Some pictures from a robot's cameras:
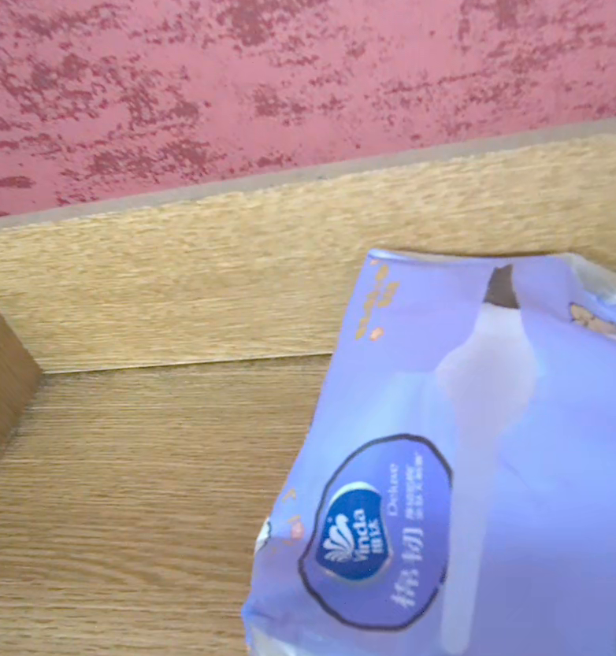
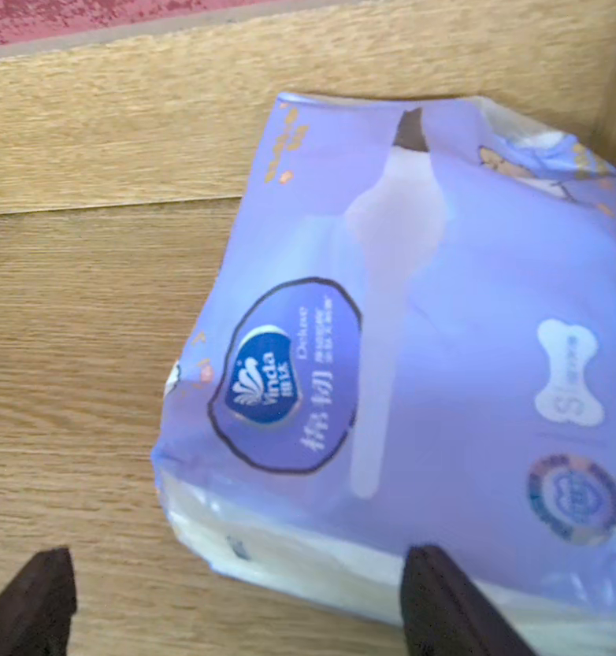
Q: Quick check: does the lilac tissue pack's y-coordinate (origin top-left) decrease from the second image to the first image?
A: No
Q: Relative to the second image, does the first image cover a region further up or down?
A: Up
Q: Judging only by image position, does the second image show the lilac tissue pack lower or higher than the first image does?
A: Higher
